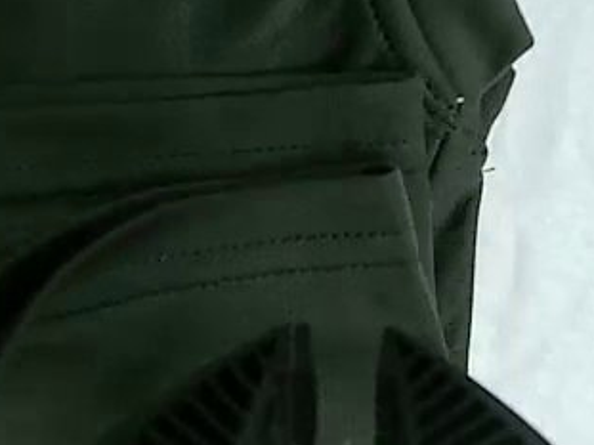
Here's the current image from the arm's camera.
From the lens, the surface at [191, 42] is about 7 in away.
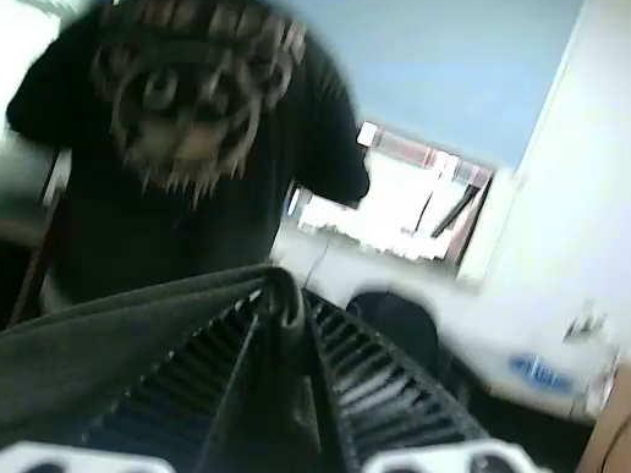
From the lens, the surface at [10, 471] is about 3 in away.
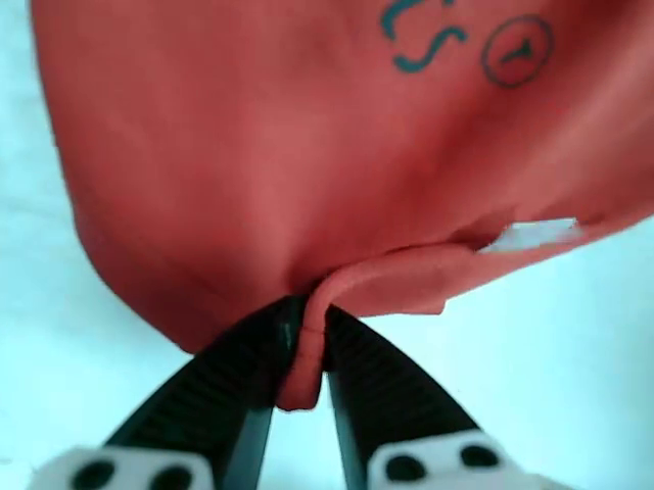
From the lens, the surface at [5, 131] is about 5 in away.
